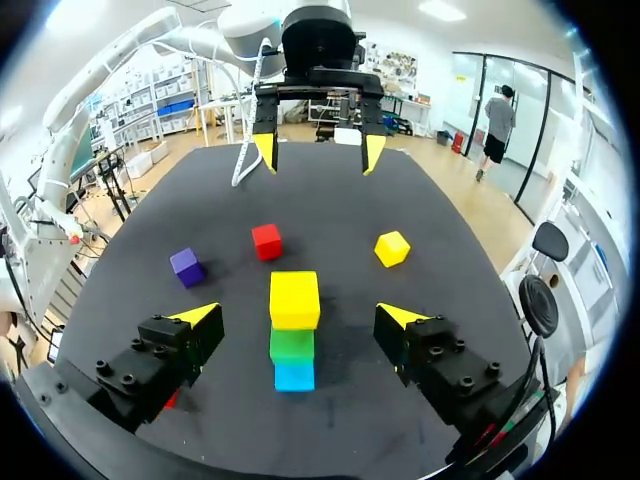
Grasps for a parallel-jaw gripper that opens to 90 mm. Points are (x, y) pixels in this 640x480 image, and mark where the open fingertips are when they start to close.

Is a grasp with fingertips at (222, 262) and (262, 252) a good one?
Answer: No

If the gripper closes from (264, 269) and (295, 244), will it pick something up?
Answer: No

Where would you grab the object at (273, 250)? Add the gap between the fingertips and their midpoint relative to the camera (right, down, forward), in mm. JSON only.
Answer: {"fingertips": [[247, 252], [286, 241]], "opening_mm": 52, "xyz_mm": [-50, 18, 266]}

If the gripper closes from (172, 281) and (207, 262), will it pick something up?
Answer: Yes

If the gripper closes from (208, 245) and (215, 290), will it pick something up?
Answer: No

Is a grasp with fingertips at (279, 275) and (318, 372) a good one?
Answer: Yes

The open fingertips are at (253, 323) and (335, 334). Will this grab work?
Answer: Yes

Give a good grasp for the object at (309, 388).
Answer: [[255, 335], [331, 338]]

